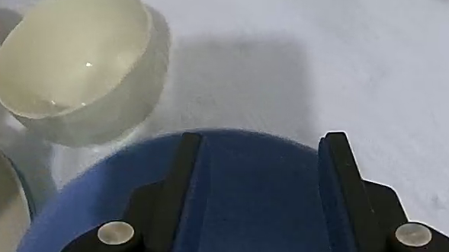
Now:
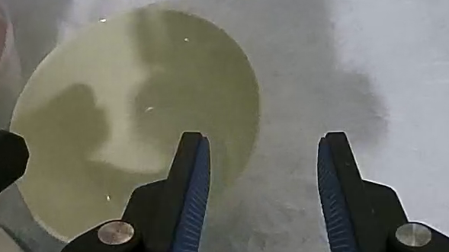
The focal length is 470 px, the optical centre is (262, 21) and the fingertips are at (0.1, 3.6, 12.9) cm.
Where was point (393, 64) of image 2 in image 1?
[265, 21]
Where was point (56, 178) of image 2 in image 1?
[20, 113]
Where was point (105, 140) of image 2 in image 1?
[53, 86]
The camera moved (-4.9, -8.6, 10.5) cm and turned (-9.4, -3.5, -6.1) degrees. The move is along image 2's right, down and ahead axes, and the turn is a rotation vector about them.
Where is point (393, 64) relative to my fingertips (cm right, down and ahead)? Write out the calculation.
Match in image 1: (265, 21)
Lens distortion: small
Without the rotation = (265, 21) rotated by (9.4, 3.5, 6.1) degrees = (298, -55)
Disparity in y = -55 - 64 = -119 px
Pixels from centre = -55 - 21 = -76 px
Depth = (focal length × move down - pixels from centre × move ahead) / disparity = (470 × (-8.6) - (-76) × 10.5) / (-119) = (-4042 - (-798)) / (-119) = -3244 / (-119) = 27.3 cm
Right of the camera ≈ 7.8 cm
Down from the camera ≈ 2.6 cm
Offset = (right, down, depth) - fingertips = (7.8, 2.6, 27.3) - (0.1, 3.6, 12.9) = (7.7, -1.0, 14.4) cm
Between the fingers? no
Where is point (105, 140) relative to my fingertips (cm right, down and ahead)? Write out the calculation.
Match in image 1: (53, 86)
Lens distortion: significant, but it mostly cancels in the depth
Without the rotation = (53, 86) rotated by (9.4, 3.5, 6.1) degrees = (86, -12)
Disparity in y = -12 - 140 = -152 px
Pixels from centre = -12 - 21 = -33 px
Depth = (focal length × move down - pixels from centre × move ahead) / disparity = (470 × (-8.6) - (-33) × 10.5) / (-152) = (-4042 - (-346.5)) / (-152) = -3695.5 / (-152) = 24.3 cm
Right of the camera ≈ -8.6 cm
Down from the camera ≈ 6.6 cm
Offset = (right, down, depth) - fingertips = (-8.6, 6.6, 24.3) - (0.1, 3.6, 12.9) = (-8.7, 3.0, 11.4) cm
Between the fingers? no
